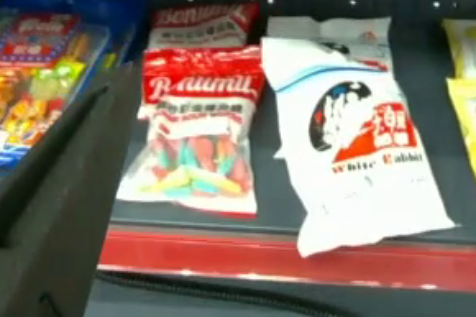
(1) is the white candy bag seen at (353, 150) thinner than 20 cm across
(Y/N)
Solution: Y.
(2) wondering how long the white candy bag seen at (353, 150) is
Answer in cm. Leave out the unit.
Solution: 14.7
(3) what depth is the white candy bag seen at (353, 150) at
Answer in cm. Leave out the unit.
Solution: 39.9
